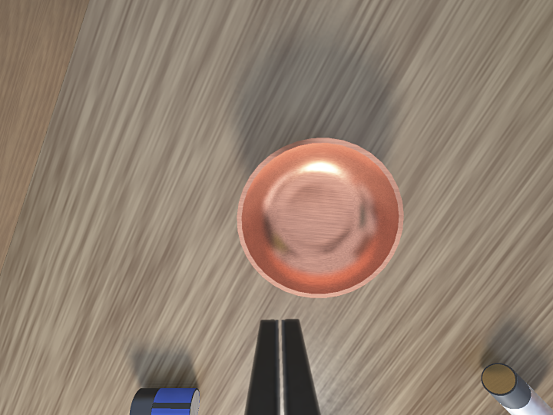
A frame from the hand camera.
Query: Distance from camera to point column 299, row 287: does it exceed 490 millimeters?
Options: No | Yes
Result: No
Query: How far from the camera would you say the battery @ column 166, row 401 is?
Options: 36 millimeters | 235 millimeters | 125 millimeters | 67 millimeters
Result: 235 millimeters
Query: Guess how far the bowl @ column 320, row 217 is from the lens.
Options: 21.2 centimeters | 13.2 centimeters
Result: 21.2 centimeters
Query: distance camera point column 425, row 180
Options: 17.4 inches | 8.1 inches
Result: 8.1 inches
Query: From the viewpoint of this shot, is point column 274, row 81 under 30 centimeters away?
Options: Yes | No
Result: Yes
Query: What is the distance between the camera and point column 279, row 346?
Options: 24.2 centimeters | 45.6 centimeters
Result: 24.2 centimeters
